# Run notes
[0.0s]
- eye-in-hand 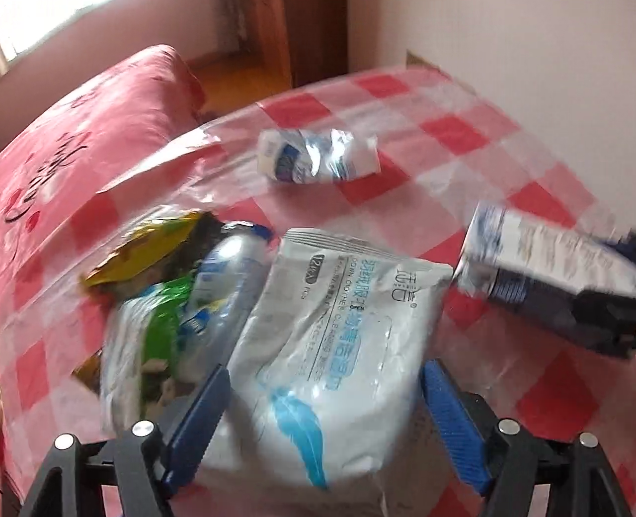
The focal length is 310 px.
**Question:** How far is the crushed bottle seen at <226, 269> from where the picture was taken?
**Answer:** 0.150 m

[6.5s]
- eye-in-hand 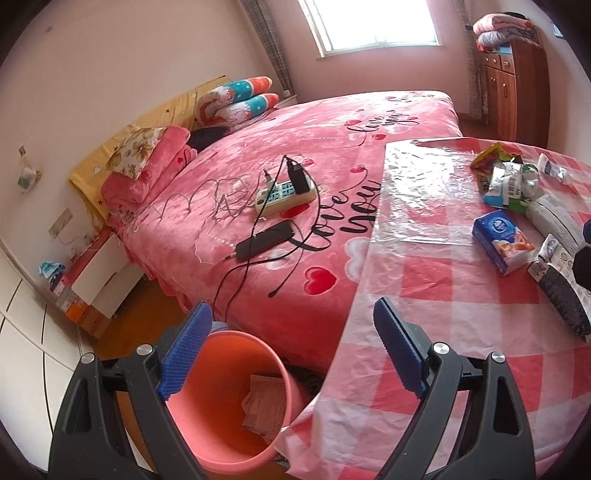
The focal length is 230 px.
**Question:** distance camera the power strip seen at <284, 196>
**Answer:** 0.581 m

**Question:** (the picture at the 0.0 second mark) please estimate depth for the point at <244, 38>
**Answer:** 1.745 m

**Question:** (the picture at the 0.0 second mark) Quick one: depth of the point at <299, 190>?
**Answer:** 0.223 m

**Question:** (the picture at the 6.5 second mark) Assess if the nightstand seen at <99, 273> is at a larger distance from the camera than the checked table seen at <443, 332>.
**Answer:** yes

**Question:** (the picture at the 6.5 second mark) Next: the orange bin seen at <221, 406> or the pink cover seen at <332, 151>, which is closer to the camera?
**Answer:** the orange bin

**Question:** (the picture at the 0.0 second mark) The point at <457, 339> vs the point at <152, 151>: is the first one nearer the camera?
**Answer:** yes

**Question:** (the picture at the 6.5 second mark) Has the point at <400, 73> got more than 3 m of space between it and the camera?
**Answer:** no

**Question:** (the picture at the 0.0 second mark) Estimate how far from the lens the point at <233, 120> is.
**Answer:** 0.277 m

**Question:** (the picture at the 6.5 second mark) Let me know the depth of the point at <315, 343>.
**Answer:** 0.327 m

